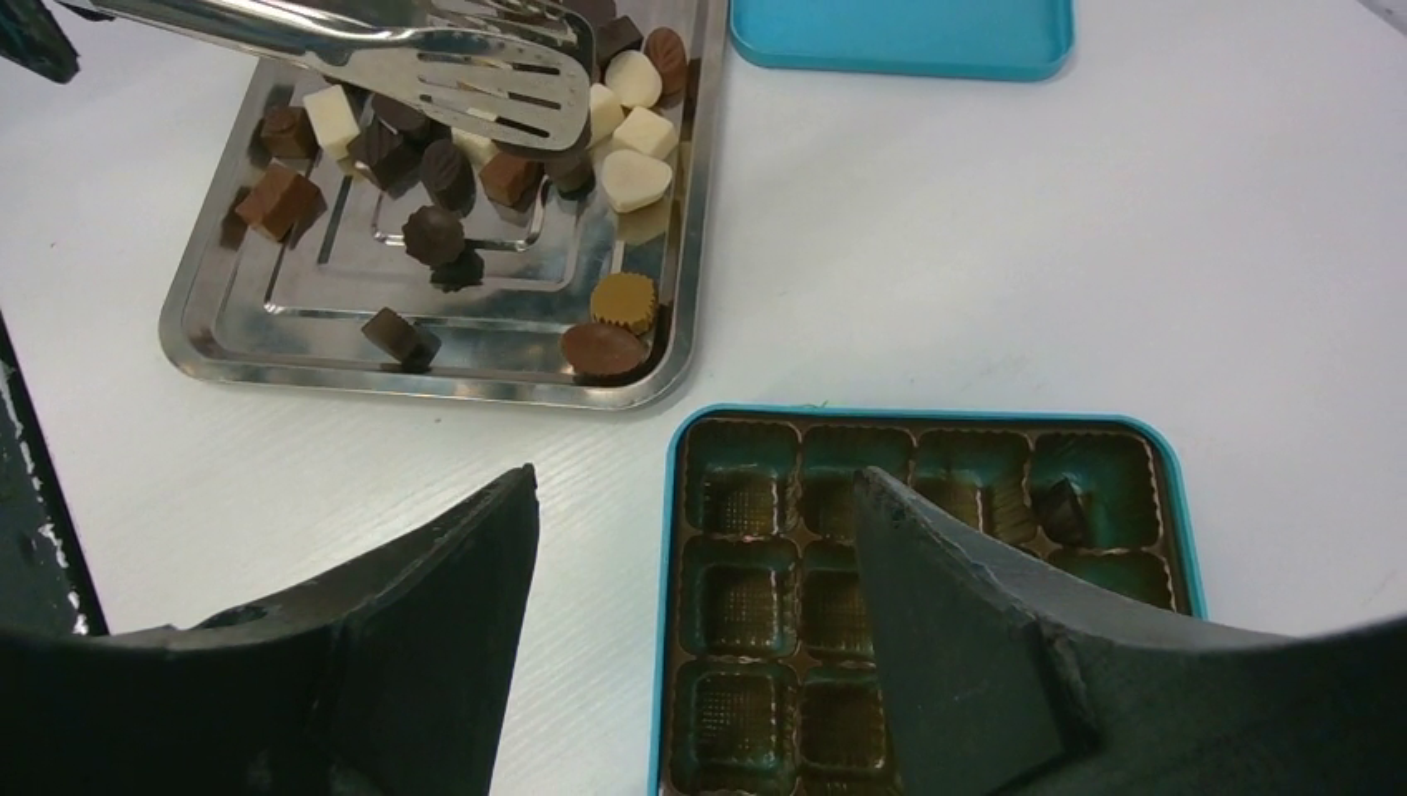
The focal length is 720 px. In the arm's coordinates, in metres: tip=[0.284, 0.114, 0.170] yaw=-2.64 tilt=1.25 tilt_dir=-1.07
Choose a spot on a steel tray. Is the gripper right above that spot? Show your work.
Steel tray: at (271, 302)
Spot straight below the gripper: (703, 572)
Gap right in the image ≈ -0.215 m
Gap up in the image ≈ 0.135 m
Image right, in the arm's axes = (cos(yaw), sin(yaw)) = (cos(-2.64), sin(-2.64)) = (-0.877, -0.481)
Image up, in the arm's axes = (-sin(yaw), cos(yaw)) = (0.481, -0.877)
Move = gap right * image right + gap up * image up = -0.215 * (-0.877, -0.481) + 0.135 * (0.481, -0.877) = (0.253, -0.015) m
Goal = tip + move = (0.284, 0.114) + (0.253, -0.015) = (0.537, 0.099) m
Length of the move = sqrt(0.253^2 + (-0.015)^2) = 0.253 m
Lined up (within 0.02 m)? 0.253 >= 0.02, so no
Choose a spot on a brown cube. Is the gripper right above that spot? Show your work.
Brown cube: at (281, 203)
Spot straight below the gripper: (703, 572)
Gap right in the image ≈ -0.213 m
Gap up in the image ≈ 0.184 m
Image right, in the arm's axes = (cos(yaw), sin(yaw)) = (cos(-2.64), sin(-2.64)) = (-0.877, -0.481)
Image up, in the arm's axes = (-sin(yaw), cos(yaw)) = (0.481, -0.877)
Move = gap right * image right + gap up * image up = -0.213 * (-0.877, -0.481) + 0.184 * (0.481, -0.877) = (0.275, -0.059) m
Goal = tip + move = (0.284, 0.114) + (0.275, -0.059) = (0.559, 0.055) m
Length of the move = sqrt(0.275^2 + (-0.059)^2) = 0.281 m
Lined up (within 0.02 m)? 0.281 >= 0.02, so no
